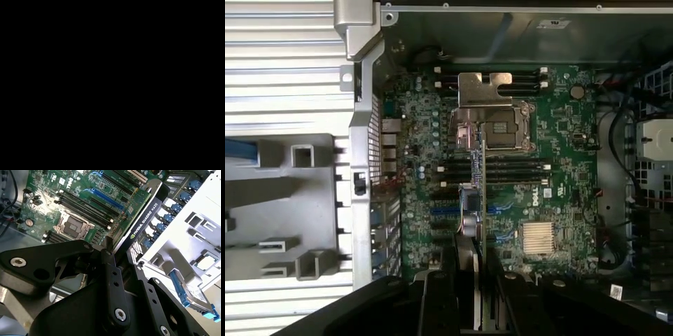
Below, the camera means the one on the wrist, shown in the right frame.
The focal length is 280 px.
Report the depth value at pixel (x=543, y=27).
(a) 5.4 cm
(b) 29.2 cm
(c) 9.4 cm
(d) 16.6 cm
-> (b)
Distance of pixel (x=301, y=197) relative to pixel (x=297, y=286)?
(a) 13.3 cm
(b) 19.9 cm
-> (a)
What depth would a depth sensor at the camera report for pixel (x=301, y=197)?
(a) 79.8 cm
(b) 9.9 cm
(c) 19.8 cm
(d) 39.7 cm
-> (d)
